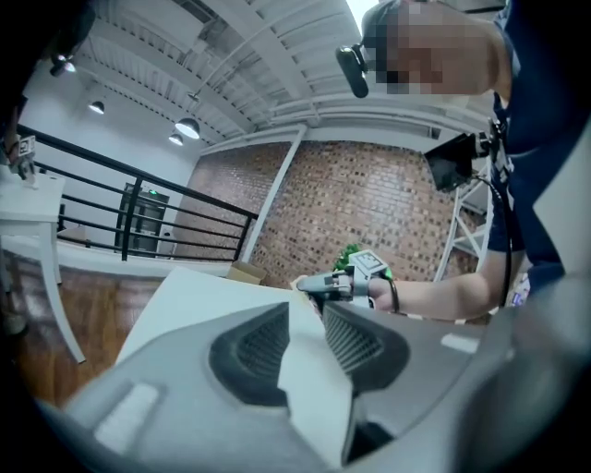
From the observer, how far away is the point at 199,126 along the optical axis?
9.604ft

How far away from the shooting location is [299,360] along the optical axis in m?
0.229

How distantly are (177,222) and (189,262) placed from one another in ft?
14.049

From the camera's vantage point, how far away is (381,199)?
1.306m

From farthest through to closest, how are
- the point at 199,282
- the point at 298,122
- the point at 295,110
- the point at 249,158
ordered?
the point at 249,158, the point at 298,122, the point at 295,110, the point at 199,282

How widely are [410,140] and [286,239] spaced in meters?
1.945

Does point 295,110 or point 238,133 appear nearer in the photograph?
point 295,110

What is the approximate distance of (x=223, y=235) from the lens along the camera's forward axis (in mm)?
1657

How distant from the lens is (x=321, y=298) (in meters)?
0.276

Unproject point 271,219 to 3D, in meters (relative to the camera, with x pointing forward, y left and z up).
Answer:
(1.949, 0.414, 0.199)

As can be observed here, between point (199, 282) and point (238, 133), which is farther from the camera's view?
point (238, 133)

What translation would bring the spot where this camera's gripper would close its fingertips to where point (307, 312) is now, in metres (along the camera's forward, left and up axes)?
(0.326, -0.018, -0.216)

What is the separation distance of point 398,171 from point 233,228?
2.578m

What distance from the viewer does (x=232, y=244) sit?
7.521 ft

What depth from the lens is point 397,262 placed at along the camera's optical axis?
3.753ft

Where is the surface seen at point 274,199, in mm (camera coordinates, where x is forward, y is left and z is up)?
(1994, 373, 502)

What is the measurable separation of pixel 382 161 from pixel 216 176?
3.632 meters

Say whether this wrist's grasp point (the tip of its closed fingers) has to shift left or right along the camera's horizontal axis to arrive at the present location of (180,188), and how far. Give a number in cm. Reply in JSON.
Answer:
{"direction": "left", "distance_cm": 117.3}

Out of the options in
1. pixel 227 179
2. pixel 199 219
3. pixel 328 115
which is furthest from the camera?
pixel 199 219

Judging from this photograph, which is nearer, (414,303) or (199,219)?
(414,303)

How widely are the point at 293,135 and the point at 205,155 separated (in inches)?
159.99

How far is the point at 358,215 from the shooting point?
139.8 centimetres

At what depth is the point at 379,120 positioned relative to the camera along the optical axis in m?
1.492

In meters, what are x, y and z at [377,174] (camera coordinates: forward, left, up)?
(1.362, -0.845, 0.653)

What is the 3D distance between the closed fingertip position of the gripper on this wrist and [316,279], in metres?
0.174

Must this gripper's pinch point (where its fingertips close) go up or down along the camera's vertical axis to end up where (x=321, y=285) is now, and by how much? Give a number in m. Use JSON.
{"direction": "down", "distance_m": 0.051}

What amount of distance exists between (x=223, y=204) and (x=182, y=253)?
11.100 ft
